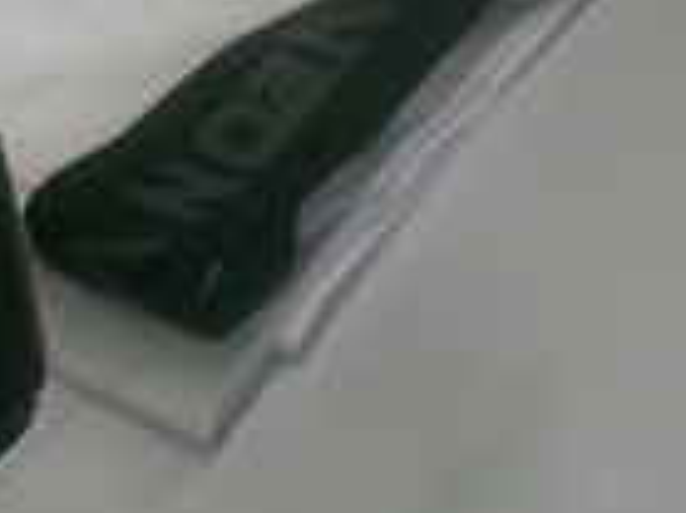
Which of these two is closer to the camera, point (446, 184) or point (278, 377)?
point (278, 377)

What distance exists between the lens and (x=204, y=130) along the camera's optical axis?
20.6 centimetres

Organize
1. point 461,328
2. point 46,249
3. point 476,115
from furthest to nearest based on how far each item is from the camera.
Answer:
point 476,115
point 461,328
point 46,249

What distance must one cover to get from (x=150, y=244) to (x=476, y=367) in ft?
0.226

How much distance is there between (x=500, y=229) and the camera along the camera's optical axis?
23.1cm

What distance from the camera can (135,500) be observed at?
0.196 metres

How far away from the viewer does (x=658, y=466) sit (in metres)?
0.202

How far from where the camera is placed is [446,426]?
205 millimetres

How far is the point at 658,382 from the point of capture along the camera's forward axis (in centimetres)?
21.1

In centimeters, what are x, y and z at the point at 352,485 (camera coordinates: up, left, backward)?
(-4.2, -0.2, -19.8)

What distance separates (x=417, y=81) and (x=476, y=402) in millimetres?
71

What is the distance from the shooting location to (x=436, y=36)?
230 mm

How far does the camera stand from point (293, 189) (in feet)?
0.664

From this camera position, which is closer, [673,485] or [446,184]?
[673,485]

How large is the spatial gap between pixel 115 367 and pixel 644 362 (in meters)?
0.104

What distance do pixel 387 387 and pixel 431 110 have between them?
6.6 cm

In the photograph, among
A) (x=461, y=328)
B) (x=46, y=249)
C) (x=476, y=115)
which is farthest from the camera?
(x=476, y=115)

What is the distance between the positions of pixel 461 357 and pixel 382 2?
0.248 ft

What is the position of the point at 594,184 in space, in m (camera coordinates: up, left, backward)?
(0.016, -0.057, -0.238)

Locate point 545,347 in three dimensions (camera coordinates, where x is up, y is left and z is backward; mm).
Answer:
(-19, -41, -215)

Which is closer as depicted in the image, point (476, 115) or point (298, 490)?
point (298, 490)

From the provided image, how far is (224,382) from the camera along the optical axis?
20.4cm

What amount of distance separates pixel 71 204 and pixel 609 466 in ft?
0.358
